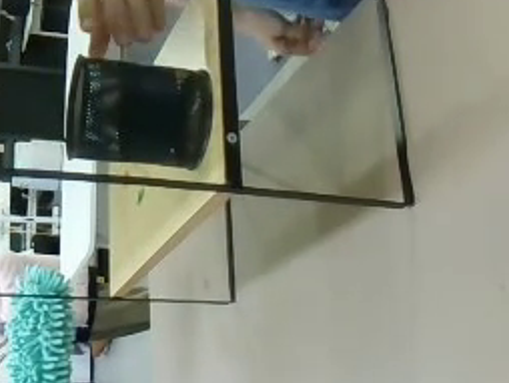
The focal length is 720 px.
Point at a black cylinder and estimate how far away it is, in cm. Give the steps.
Pixel: (133, 113)
Endpoints: (134, 162), (145, 67)
Size in the image = √((145 − 134)² + (162 − 67)²) = 96 px
Real size ≈ 7.7 cm
Distance = focal length × real size / size in the image = 720 × 7.7 / 96 = 57.8 cm
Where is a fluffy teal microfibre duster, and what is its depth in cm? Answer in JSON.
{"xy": [41, 329], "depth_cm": 93.7}
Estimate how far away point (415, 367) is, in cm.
55.9
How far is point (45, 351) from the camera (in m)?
0.938
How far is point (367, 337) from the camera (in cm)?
62.9
